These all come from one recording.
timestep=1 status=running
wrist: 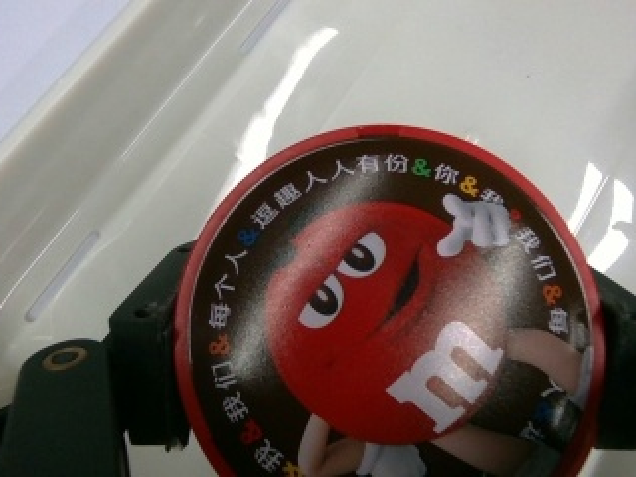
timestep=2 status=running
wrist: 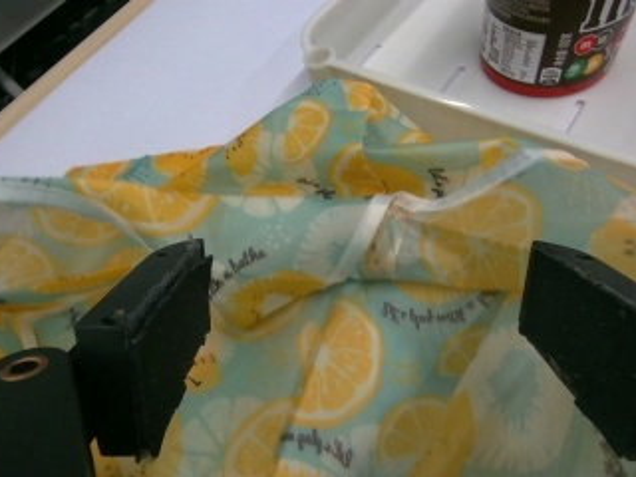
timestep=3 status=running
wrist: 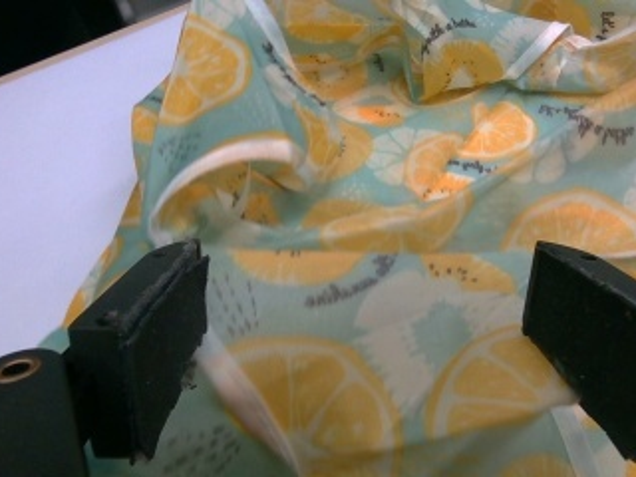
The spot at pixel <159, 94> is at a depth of nineteen centimetres.
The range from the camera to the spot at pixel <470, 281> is twelve centimetres.
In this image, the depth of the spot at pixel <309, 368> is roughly eleven centimetres.
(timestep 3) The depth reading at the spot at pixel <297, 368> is eleven centimetres.
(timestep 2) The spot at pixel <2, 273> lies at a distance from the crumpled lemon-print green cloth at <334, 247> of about fifteen centimetres.
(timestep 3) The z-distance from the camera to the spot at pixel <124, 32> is thirty-six centimetres.
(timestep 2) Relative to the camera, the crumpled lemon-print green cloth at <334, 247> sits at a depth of seventeen centimetres.
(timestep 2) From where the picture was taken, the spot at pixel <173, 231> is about fifteen centimetres away.
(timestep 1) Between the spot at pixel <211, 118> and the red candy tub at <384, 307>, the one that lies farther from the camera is the spot at pixel <211, 118>.
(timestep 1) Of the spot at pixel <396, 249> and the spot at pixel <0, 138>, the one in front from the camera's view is the spot at pixel <396, 249>.
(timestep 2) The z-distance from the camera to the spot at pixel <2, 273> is nineteen centimetres.
